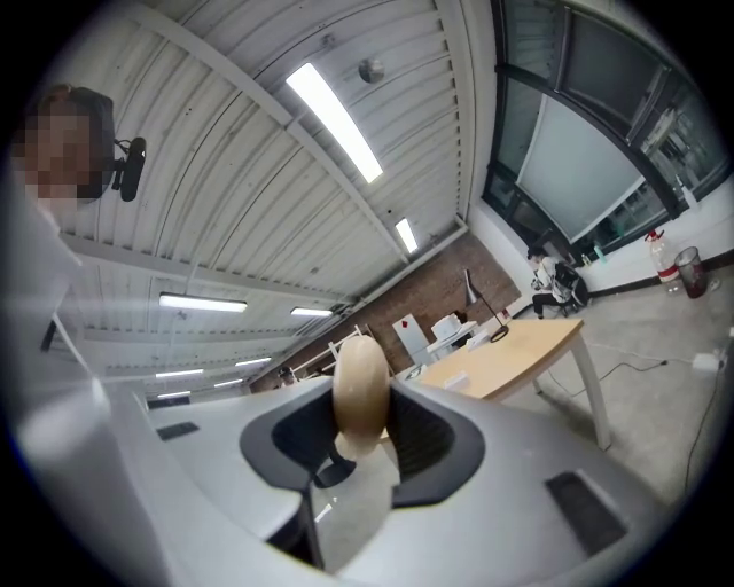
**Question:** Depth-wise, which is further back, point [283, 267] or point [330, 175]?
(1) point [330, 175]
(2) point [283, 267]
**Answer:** 2

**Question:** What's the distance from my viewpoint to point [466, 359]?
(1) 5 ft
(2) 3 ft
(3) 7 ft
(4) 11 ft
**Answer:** 2

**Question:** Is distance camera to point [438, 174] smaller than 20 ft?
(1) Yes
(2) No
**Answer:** 1

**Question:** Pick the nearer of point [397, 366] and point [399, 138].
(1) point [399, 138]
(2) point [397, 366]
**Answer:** 1

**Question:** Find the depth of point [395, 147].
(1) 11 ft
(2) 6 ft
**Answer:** 2

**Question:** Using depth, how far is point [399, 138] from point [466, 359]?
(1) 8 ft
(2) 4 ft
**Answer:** 1

